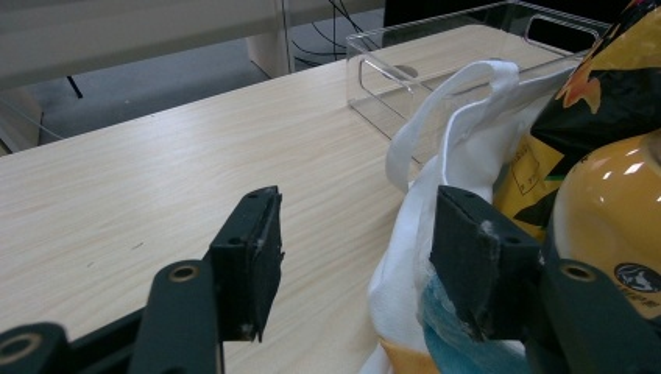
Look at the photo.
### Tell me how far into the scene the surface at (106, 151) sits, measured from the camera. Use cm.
Around 34.5 centimeters

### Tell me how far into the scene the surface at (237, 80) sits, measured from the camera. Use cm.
Around 184.0 centimeters

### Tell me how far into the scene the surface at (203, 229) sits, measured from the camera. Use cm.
Around 26.5 centimeters

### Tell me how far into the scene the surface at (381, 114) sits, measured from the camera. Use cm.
Around 35.6 centimeters

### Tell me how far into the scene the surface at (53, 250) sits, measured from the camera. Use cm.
Around 25.4 centimeters

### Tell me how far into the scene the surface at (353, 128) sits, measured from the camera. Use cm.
Around 36.3 centimeters

